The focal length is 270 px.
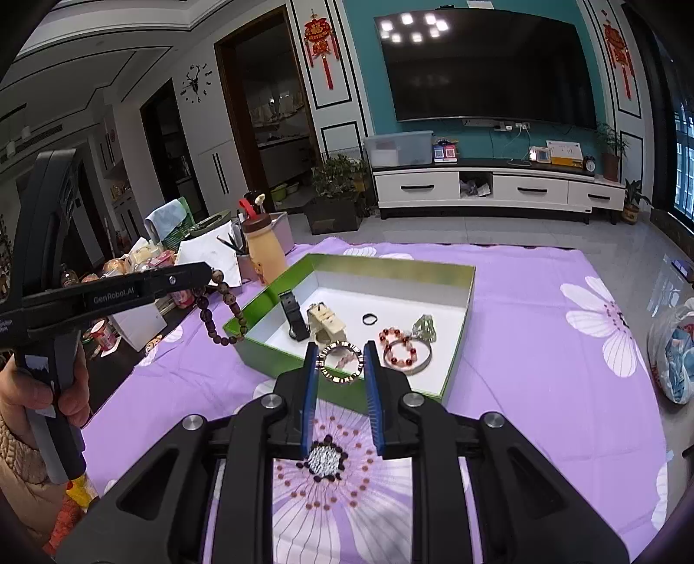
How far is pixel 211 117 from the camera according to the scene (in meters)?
2.224

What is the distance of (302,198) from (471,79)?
2.354m

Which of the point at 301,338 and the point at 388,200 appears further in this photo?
the point at 388,200

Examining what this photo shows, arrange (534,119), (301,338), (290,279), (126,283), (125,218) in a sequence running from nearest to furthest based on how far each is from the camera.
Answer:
1. (126,283)
2. (301,338)
3. (290,279)
4. (534,119)
5. (125,218)

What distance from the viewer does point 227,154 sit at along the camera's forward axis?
244.7cm

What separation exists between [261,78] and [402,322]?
14.966ft

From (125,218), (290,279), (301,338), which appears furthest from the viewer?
(125,218)

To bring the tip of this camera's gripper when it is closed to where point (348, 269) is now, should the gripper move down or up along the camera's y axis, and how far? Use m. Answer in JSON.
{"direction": "up", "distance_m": 0.057}

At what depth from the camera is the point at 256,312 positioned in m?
0.371

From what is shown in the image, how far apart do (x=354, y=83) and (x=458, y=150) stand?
3.185 ft

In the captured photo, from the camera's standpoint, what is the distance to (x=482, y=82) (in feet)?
4.326

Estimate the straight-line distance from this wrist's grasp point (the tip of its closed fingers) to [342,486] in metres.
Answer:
0.164

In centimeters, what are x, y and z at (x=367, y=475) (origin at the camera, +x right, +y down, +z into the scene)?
(2.2, 17.9, 19.9)

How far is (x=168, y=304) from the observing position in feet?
1.810

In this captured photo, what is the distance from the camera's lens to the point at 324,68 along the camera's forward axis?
1655 mm

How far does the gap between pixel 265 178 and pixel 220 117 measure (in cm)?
90.6

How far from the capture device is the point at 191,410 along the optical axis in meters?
0.291

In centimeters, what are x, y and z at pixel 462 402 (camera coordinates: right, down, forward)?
(12.7, 12.8, 24.2)

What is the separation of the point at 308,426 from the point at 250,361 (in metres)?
0.295

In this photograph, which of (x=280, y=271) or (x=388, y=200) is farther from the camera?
(x=388, y=200)

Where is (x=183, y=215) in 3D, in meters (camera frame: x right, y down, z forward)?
(-0.470, -0.196, 0.669)

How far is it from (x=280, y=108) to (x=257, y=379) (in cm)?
442.5

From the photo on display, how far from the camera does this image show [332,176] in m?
1.974

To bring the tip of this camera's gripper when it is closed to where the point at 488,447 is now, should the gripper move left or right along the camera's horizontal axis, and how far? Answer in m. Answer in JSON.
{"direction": "right", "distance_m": 0.036}

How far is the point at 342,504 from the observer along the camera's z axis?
0.579ft

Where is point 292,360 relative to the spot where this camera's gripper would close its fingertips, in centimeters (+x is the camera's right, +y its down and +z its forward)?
(-5.3, 4.3, 13.1)
